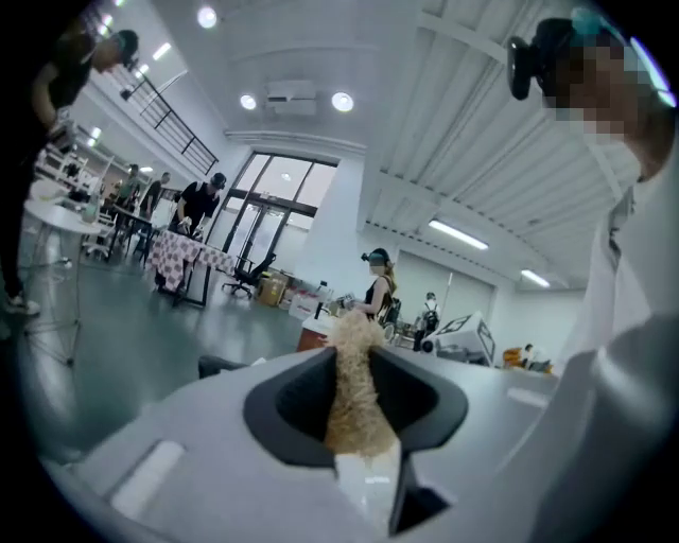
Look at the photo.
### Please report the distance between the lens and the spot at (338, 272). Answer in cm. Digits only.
389

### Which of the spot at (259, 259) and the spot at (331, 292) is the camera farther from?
spot at (259, 259)

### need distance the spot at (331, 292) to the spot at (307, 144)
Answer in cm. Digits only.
460

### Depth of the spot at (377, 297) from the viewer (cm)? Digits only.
128

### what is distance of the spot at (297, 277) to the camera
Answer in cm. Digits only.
380

